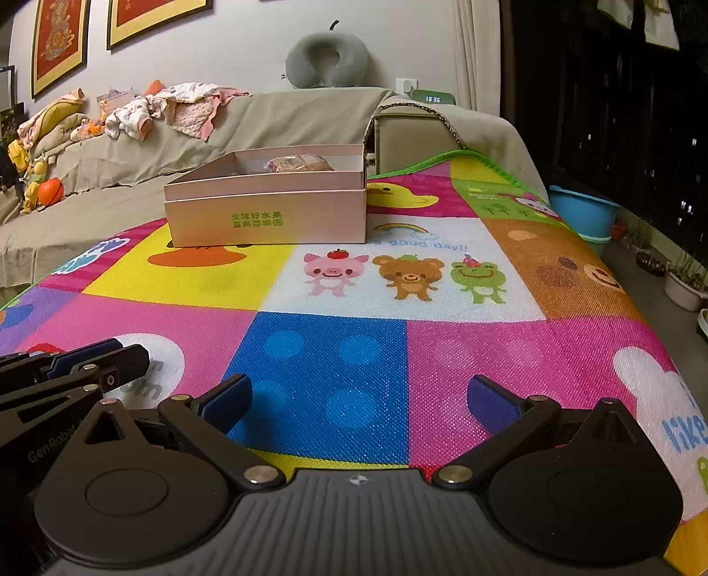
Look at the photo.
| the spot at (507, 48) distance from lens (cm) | 65 |
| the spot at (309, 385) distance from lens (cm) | 17 |
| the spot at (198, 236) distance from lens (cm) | 31 |
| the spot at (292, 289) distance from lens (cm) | 25 |
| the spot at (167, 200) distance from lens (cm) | 29 |
